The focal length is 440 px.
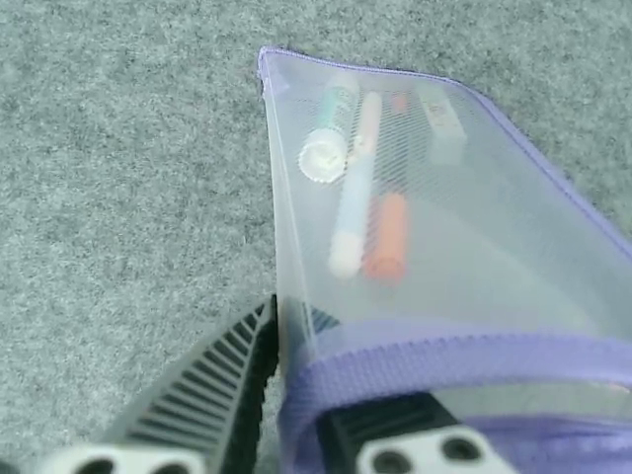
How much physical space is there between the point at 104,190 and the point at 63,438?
13.8 cm

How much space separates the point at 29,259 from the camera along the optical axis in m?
0.242

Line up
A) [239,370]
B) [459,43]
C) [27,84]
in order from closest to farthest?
[239,370], [27,84], [459,43]

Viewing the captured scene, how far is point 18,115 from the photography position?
243 mm

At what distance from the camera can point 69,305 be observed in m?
0.244

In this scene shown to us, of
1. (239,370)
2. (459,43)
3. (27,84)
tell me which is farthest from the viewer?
(459,43)

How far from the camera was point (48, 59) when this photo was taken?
0.798 feet

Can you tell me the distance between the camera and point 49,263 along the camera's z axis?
9.58 inches

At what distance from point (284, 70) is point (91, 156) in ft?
0.385

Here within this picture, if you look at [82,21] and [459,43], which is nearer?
[82,21]

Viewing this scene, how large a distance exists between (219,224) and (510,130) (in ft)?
0.589

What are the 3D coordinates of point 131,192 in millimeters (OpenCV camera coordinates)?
(-101, -25, 248)

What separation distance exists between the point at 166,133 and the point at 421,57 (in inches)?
6.07

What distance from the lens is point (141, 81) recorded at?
24.8cm

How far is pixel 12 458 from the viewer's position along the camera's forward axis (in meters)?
0.241

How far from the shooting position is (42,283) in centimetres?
24.3

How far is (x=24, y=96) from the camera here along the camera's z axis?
243mm

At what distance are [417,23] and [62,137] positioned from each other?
212mm

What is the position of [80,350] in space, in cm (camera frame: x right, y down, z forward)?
(-12.8, 6.1, 24.4)

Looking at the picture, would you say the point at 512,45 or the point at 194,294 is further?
the point at 512,45

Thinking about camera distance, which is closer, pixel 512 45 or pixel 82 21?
pixel 82 21

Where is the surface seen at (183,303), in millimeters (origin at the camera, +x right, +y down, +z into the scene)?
(-73, 37, 250)

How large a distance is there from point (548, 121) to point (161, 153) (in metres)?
0.230
